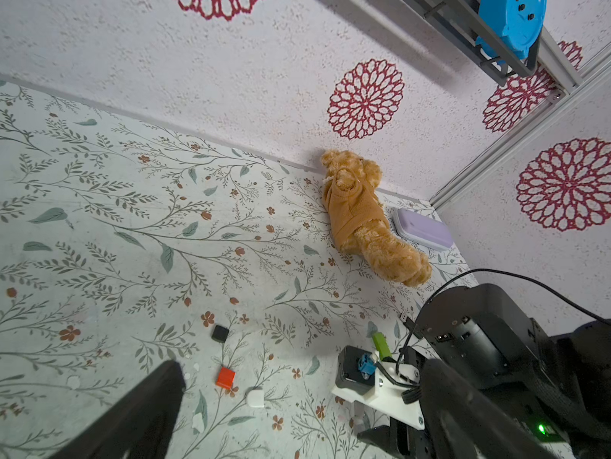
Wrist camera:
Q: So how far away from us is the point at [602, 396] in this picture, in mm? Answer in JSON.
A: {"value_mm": 168}
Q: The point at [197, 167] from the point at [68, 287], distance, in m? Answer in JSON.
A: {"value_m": 0.236}
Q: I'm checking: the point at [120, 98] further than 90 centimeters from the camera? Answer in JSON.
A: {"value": false}
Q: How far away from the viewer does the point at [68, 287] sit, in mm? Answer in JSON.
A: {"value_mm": 276}
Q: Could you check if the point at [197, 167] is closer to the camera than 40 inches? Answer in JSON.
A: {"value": true}
